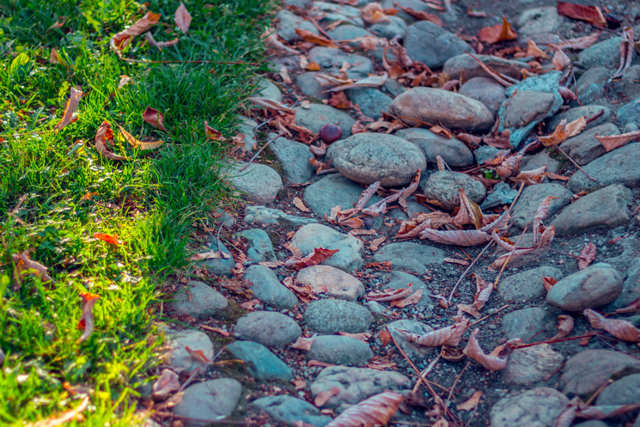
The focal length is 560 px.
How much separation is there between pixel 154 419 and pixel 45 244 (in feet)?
2.75

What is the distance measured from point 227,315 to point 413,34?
255 cm

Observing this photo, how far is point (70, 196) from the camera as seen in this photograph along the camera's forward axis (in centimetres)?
232

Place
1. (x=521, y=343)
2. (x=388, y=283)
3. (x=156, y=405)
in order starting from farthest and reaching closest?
1. (x=388, y=283)
2. (x=521, y=343)
3. (x=156, y=405)

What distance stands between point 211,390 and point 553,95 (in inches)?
96.8

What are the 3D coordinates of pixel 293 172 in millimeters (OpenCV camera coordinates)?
(-139, -212, 2903)

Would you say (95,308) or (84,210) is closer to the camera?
(95,308)

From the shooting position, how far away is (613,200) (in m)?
2.43

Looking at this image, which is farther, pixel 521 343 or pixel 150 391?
pixel 521 343

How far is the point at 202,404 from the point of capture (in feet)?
5.55

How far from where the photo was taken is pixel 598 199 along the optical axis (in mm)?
2476

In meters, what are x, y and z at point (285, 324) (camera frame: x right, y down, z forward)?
(-0.13, 0.41, 2.04)

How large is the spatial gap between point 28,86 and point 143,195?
3.18 ft

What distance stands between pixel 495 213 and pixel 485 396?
1.10 m

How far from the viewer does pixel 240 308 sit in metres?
2.11

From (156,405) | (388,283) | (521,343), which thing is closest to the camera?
(156,405)

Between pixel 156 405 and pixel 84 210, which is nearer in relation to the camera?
pixel 156 405

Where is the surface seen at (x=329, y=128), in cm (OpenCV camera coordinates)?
(5, -46, 306)

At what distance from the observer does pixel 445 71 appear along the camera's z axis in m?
3.57

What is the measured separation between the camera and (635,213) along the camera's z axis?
2.40 metres

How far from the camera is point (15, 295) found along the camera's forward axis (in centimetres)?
187

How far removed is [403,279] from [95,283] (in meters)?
1.25

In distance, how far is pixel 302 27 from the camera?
383 centimetres
